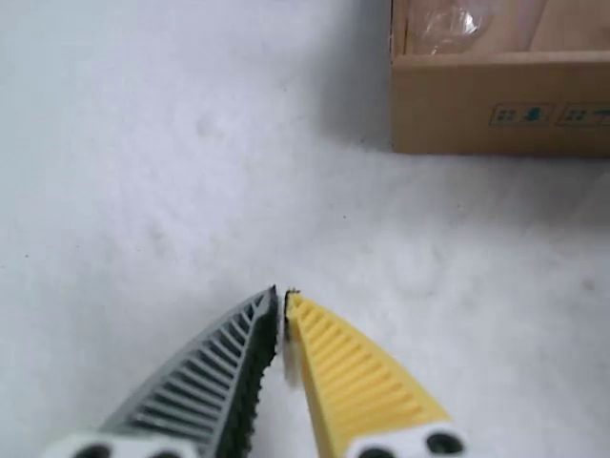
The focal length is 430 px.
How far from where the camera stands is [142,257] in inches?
7.49

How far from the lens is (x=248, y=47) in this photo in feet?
0.73

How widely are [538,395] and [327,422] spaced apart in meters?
0.09

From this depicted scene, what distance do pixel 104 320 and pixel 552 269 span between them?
0.577 ft

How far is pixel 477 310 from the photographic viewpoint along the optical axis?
150 millimetres

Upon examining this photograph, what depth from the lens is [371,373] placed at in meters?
0.10

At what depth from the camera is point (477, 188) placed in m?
0.17

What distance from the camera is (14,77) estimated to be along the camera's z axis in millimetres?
259

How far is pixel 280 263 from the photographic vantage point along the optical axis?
174 millimetres

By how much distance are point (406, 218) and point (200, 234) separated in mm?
88

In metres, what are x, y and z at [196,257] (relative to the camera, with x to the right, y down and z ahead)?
(-0.047, 0.011, 0.184)

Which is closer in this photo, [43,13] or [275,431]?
[275,431]

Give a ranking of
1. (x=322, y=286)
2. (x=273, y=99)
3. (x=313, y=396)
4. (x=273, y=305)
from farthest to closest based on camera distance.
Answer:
(x=273, y=99), (x=322, y=286), (x=273, y=305), (x=313, y=396)

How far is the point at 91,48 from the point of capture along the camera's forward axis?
0.25 metres

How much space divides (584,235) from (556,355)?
0.144 ft

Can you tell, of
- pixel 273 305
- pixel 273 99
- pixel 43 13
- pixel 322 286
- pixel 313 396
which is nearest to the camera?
pixel 313 396

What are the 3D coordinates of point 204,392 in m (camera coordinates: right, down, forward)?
(-0.021, 0.034, 0.091)

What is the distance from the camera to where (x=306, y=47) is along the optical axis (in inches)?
8.42

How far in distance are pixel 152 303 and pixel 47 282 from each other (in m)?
0.06

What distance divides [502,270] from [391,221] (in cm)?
4.3

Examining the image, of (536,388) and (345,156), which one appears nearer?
(536,388)

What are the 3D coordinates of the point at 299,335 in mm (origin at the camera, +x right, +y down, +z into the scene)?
(-2, 28, 115)

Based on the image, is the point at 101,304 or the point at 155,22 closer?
the point at 101,304
